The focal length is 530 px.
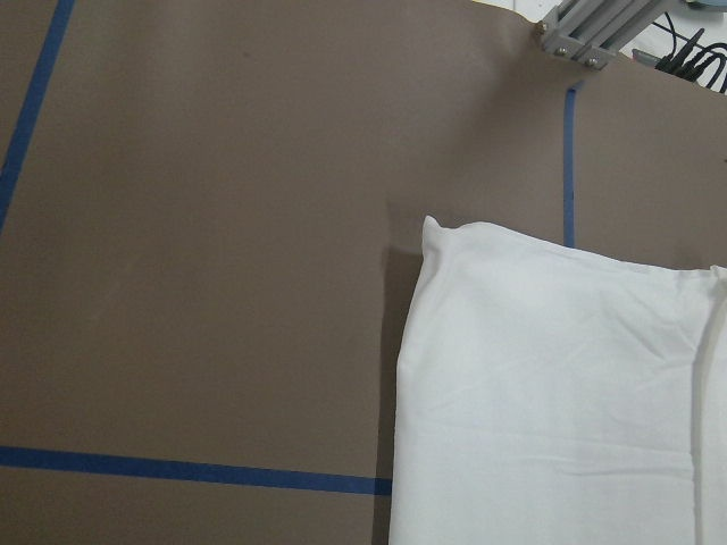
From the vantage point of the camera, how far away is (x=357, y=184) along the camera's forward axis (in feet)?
1.255

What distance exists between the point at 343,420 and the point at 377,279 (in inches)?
3.85

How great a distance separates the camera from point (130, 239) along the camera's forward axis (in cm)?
32.5

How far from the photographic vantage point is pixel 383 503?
332 mm

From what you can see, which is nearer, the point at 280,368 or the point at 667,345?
the point at 280,368

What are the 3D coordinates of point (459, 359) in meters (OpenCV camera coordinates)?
(0.067, 0.059, 0.372)

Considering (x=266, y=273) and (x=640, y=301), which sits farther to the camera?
(x=640, y=301)

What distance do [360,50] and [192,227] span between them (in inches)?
7.68

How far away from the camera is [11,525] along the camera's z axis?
0.890 feet

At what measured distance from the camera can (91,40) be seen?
13.73 inches

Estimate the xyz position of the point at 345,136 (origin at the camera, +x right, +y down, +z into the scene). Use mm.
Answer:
(-13, -102, 390)

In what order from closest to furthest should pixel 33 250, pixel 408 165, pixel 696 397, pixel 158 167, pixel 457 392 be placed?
pixel 33 250, pixel 158 167, pixel 457 392, pixel 408 165, pixel 696 397

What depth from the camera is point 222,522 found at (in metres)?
0.301

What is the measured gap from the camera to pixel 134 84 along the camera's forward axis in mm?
350

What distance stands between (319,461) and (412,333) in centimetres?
10.4

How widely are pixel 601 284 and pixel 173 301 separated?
1.072 ft

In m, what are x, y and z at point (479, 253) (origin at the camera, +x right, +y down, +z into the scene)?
(0.088, -0.017, 0.400)

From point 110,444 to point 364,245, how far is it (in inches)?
7.81

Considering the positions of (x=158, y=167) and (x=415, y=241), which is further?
(x=415, y=241)

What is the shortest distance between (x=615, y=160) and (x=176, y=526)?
1.449 feet

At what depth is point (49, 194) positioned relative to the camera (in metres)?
0.317

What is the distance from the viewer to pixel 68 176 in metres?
0.323

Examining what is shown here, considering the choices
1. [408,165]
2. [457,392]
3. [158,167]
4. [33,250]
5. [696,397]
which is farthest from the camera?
[696,397]
